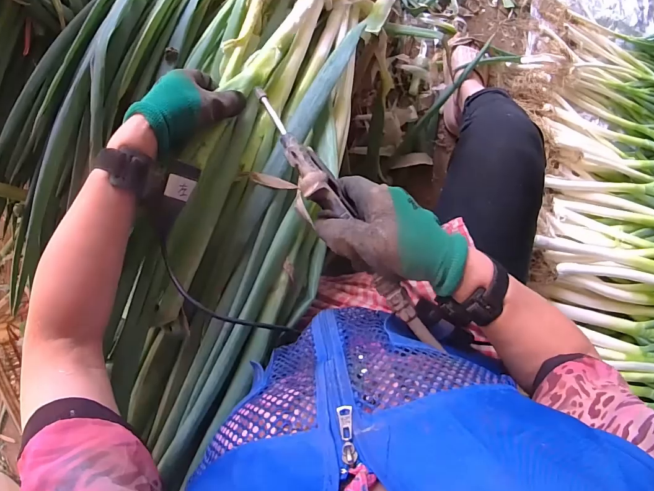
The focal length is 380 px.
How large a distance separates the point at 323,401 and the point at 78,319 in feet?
0.65

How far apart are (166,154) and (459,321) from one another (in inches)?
12.59

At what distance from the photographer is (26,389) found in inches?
8.21

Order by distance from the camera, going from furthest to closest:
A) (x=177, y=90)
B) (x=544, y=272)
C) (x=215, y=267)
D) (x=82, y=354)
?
(x=544, y=272), (x=215, y=267), (x=177, y=90), (x=82, y=354)

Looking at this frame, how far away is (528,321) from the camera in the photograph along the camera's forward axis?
320 mm

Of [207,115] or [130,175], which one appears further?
[207,115]

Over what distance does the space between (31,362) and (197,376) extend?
0.17 meters

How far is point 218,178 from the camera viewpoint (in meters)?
0.40

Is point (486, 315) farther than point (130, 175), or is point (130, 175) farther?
point (486, 315)

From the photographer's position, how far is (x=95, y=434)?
0.614 ft

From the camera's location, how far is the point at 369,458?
203 millimetres

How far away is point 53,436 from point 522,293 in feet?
1.29

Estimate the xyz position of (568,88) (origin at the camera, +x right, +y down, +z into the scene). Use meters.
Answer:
(0.610, -0.362, 0.743)

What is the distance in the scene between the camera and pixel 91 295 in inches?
10.36

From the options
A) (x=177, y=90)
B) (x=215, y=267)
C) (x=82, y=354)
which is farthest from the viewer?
(x=215, y=267)

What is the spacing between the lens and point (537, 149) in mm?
428

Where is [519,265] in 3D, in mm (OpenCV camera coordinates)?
(243, 29, 439)

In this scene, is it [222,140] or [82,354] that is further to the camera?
[222,140]

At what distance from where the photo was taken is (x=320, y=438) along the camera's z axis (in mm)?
226

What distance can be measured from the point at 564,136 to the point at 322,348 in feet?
2.35

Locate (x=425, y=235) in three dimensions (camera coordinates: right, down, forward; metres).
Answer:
(0.085, -0.007, 0.319)

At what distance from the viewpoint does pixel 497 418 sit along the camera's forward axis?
20.7 centimetres

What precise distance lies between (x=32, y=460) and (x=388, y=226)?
320 mm
